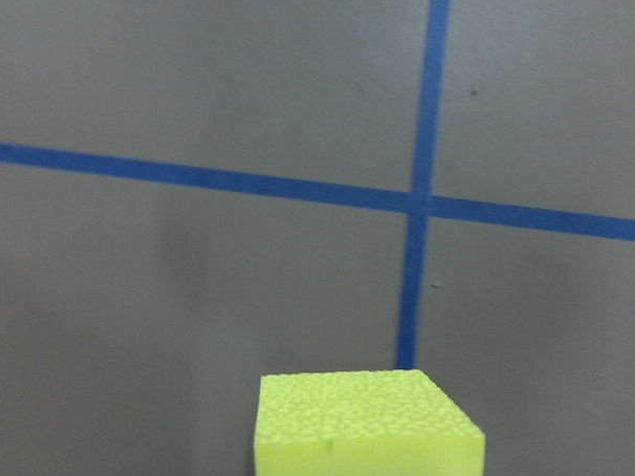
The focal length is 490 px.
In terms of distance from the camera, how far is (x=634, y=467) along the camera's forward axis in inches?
8.83

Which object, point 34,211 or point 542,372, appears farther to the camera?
point 34,211

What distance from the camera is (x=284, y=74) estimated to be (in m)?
0.241

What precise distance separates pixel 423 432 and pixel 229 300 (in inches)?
5.53

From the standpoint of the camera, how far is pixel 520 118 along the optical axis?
23.2 centimetres

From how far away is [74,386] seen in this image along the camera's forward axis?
9.65 inches

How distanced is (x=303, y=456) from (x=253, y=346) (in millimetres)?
126

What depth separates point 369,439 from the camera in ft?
0.386

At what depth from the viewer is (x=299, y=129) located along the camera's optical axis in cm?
24.0

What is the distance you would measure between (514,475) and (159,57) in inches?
10.50

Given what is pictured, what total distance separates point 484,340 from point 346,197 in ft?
0.310

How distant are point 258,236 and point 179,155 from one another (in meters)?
0.057

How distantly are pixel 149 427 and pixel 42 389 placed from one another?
5.8cm

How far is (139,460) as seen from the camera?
0.242 meters

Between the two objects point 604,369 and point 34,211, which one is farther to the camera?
point 34,211

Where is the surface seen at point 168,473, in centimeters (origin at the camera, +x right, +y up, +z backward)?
(-7.4, -11.7, -24.0)

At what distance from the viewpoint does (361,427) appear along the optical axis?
0.403ft

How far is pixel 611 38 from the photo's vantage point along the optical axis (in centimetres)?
23.0

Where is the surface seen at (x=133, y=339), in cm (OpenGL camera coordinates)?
(-9.2, -5.1, -24.3)

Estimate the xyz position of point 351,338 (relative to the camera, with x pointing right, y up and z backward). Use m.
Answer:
(0.017, -0.048, -0.235)
